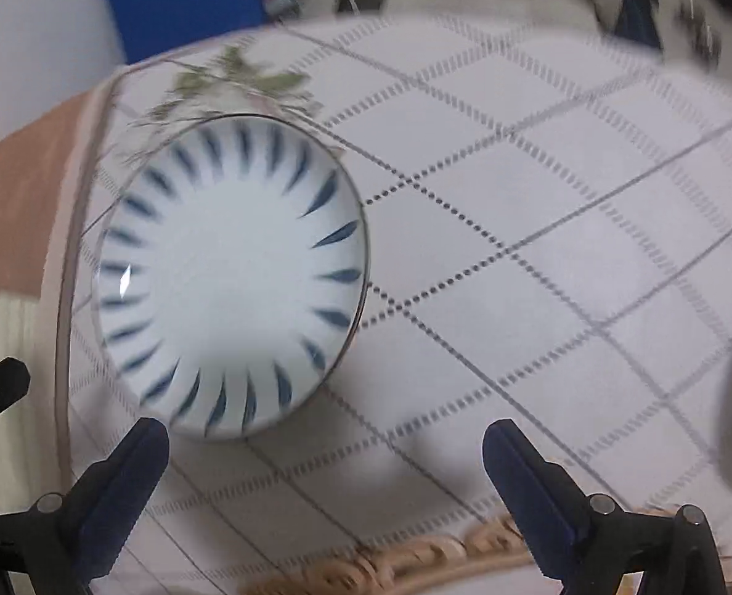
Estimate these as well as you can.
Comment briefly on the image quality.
Somewhat soft and grainy, with muted lighting.
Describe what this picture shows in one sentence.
A white dish with blue petal-like marks around its rim sits on a pale tablecloth with a crisscross pattern, with dark gripper fingers reaching in from the bottom.
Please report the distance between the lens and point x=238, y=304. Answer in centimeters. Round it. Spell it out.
eighteen centimetres
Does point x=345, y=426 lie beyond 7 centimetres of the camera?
yes
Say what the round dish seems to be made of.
It seems to be made of glazed ceramic.
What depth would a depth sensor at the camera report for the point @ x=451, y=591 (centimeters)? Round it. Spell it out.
fifteen centimetres
